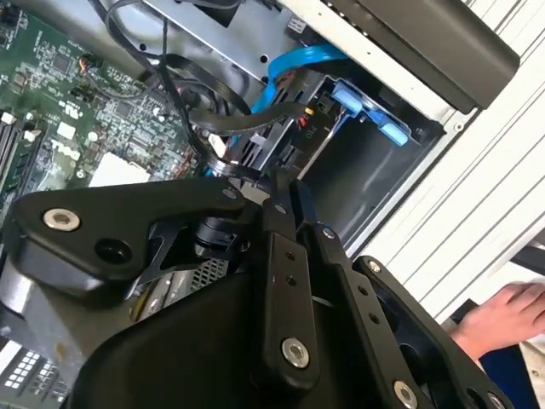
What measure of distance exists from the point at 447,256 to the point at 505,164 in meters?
0.123

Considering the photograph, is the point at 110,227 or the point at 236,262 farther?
the point at 236,262

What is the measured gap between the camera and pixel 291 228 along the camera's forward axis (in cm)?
11.5

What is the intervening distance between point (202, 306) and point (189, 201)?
0.114 feet

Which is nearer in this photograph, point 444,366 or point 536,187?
point 444,366

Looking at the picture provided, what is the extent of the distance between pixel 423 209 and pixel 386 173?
0.199m

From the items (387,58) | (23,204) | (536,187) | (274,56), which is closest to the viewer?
(23,204)

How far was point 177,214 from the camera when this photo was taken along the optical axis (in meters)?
0.093

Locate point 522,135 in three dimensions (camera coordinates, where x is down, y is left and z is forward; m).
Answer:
(-0.071, -0.261, 0.347)

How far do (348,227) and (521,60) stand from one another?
0.260 meters

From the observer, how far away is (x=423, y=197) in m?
0.375

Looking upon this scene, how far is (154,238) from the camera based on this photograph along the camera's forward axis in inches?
3.61

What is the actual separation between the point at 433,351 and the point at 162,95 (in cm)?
28.3

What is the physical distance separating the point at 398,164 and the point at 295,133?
0.067m

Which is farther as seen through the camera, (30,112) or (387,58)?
(30,112)

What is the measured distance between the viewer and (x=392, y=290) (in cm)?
10.8

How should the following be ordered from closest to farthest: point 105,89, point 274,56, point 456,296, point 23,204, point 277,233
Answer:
point 23,204 < point 277,233 < point 274,56 < point 105,89 < point 456,296

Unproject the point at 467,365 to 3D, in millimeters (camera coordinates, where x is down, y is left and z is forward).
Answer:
(43, -51, 87)

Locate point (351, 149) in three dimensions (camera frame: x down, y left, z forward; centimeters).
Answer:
(-4.3, -6.5, 27.3)

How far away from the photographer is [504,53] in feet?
0.530

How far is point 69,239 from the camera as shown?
0.221 feet

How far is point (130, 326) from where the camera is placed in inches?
2.55

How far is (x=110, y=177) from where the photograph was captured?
0.324 m
